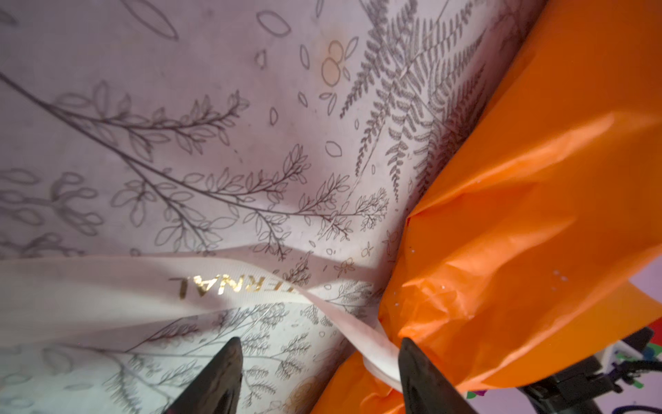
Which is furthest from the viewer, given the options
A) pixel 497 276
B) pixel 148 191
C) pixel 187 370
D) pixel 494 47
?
pixel 494 47

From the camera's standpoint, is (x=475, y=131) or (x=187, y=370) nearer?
(x=187, y=370)

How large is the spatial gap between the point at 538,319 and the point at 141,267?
175 millimetres

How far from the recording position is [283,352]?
13.5cm

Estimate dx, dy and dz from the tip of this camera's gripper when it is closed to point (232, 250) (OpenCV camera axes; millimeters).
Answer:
(-34, -39, -4)

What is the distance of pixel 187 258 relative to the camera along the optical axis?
0.265 ft

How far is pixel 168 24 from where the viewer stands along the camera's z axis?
0.185 ft

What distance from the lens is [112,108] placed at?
0.06 m

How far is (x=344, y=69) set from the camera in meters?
0.09

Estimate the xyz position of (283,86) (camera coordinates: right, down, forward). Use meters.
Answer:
(-0.013, -0.041, 0.078)

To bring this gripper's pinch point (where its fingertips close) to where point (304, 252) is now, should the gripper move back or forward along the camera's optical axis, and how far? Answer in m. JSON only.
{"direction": "forward", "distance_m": 0.019}

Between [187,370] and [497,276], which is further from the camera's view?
[497,276]

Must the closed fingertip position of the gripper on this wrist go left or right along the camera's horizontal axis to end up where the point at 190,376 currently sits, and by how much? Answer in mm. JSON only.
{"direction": "left", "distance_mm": 57}

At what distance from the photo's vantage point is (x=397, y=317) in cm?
13.8

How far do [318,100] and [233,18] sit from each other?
0.03 metres

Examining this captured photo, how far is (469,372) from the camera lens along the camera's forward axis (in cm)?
12.4

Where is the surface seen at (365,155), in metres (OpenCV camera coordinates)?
(0.022, -0.028, 0.113)

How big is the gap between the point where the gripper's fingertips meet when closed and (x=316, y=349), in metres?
0.07

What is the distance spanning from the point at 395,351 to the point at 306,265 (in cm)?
6.2

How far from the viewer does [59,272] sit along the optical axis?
6.2cm

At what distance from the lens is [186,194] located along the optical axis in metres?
0.07

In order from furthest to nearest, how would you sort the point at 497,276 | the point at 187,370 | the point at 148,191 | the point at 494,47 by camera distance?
the point at 494,47 → the point at 497,276 → the point at 187,370 → the point at 148,191

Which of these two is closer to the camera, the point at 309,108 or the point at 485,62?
the point at 309,108

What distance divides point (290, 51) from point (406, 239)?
0.12 meters

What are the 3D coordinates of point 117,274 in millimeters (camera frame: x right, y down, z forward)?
(-62, 16, 70)

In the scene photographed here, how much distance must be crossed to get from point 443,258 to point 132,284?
0.14m
